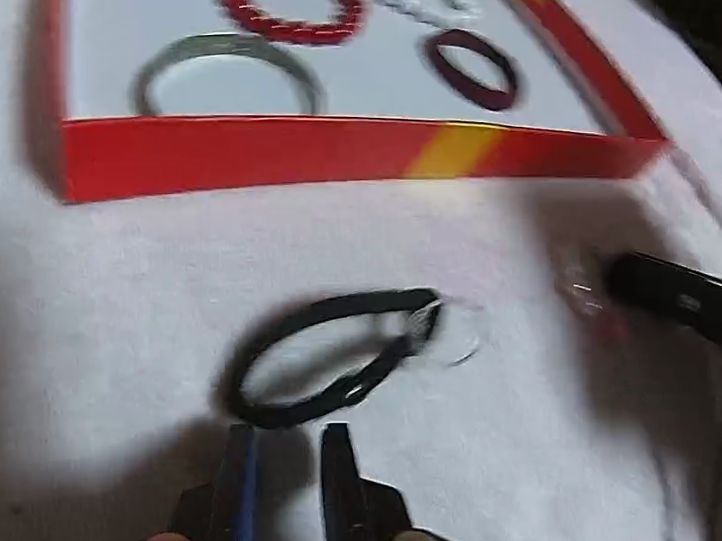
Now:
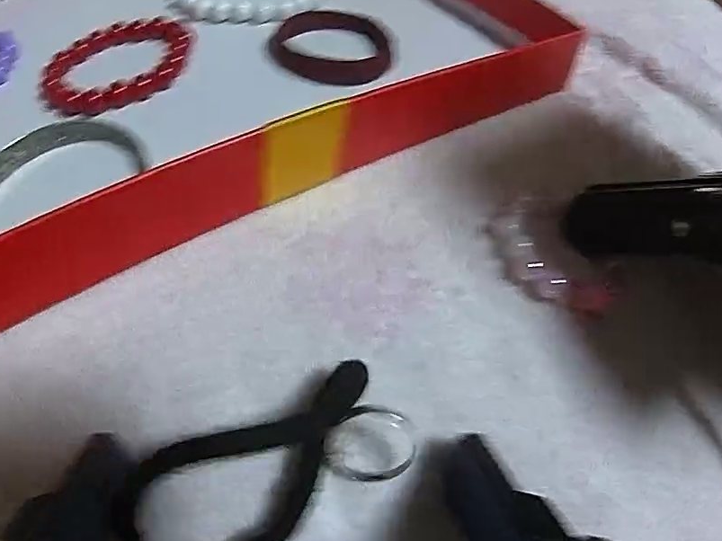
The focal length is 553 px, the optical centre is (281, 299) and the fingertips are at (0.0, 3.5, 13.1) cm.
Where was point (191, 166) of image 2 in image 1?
[364, 126]
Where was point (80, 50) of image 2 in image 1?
out of view
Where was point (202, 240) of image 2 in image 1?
[349, 185]
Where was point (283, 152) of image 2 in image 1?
[432, 144]
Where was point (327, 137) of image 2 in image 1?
[467, 147]
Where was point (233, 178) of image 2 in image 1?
[389, 148]
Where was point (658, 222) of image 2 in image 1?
[671, 290]
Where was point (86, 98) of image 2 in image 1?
[268, 24]
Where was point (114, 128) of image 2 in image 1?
[296, 62]
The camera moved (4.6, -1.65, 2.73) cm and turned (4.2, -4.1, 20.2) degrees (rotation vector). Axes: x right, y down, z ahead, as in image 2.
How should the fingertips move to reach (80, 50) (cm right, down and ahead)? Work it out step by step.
Same point in image 1: out of view, so can't triangulate
Depth ≈ 20.7 cm
Right of the camera ≈ -8.5 cm
Down from the camera ≈ -10.6 cm
From the fingertips = (right, down, depth) − fingertips = (-8.5, -10.6, 20.7) − (0.0, 3.5, 13.1) = (-8.5, -14.1, 7.6) cm
Between the fingers? no
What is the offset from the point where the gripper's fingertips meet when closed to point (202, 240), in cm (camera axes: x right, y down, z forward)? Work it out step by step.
Same point in image 1: (349, 185)
Lens distortion: small
Without the rotation = (349, 185) rotated by (-4.2, 4.1, -20.2) degrees = (351, 202)
Shift in x = 351 − 202 = 149 px
Pixels from centre = 351 − 281 = 70 px
Depth = (focal length × move right − pixels from centre × move ahead) ÷ shift = (553 × 4.6 − 70 × 2.73) ÷ 149 = (2543.8 − 191.1) ÷ 149 = 2352.7 ÷ 149 = 15.8 cm
Right of the camera = (x − centre x) × depth ÷ focal length = (202 − 281) × 15.8 ÷ 553 = -2.3 cm
Down from the camera = (y − centre y) × depth ÷ focal length = (240 − 299) × 15.8 ÷ 553 = -1.7 cm
From the fingertips = (right, down, depth) − fingertips = (-2.3, -1.7, 15.8) − (0.0, 3.5, 13.1) = (-2.3, -5.2, 2.7) cm
Between the fingers? no
